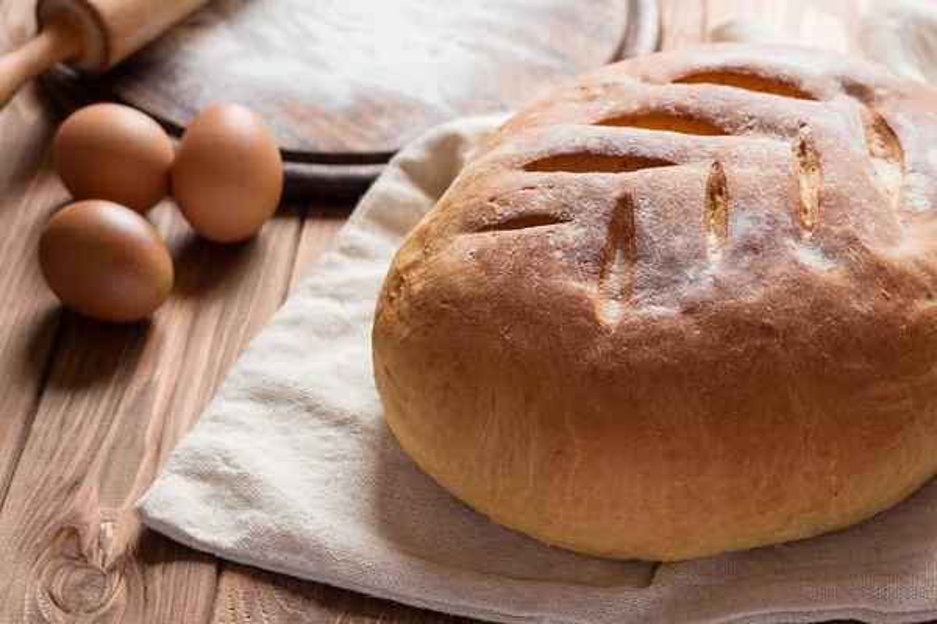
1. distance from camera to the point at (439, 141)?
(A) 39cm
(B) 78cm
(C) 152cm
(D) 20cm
B
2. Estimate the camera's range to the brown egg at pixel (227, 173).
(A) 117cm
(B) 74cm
B
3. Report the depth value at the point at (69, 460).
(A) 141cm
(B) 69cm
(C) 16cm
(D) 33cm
B
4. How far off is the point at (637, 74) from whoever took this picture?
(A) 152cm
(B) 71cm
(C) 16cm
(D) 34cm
B
